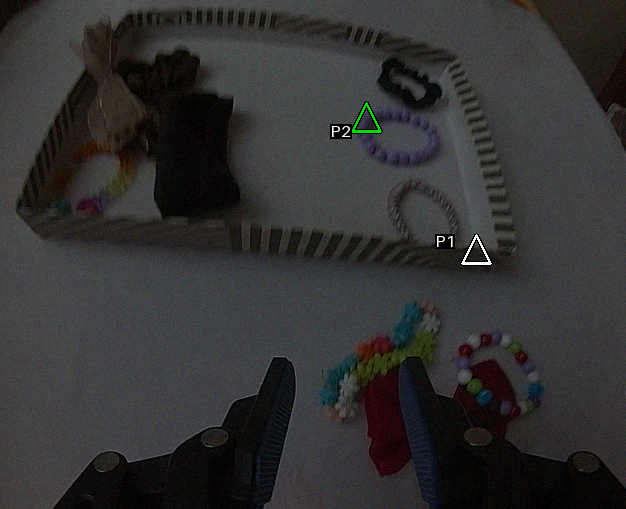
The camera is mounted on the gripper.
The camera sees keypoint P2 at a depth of 28.3 cm.
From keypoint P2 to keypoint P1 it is 14.1 cm.
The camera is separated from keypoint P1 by 21.2 cm.
